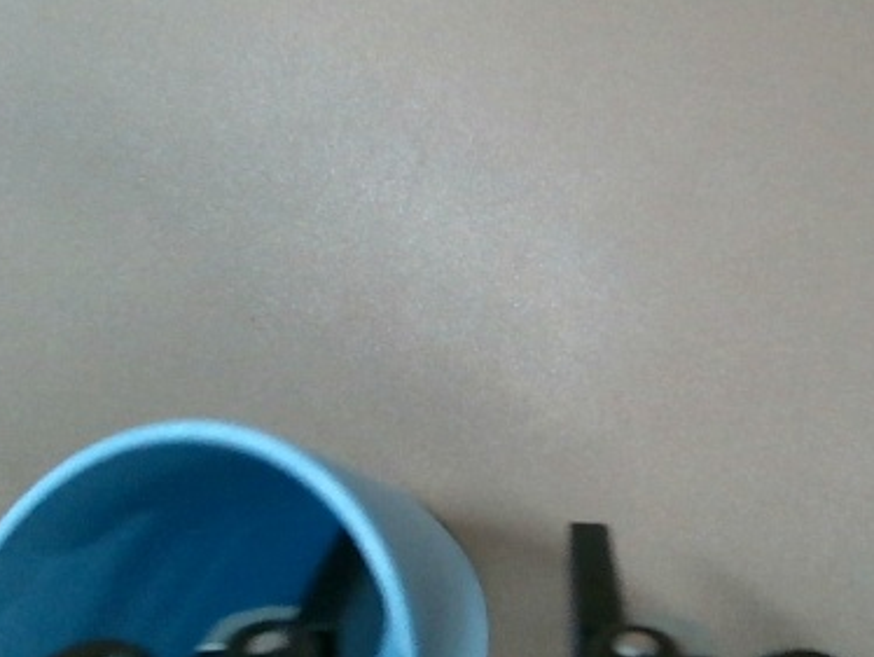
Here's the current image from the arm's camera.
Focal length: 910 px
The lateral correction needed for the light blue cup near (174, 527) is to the left.
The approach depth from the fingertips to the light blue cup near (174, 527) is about 0.011 m.
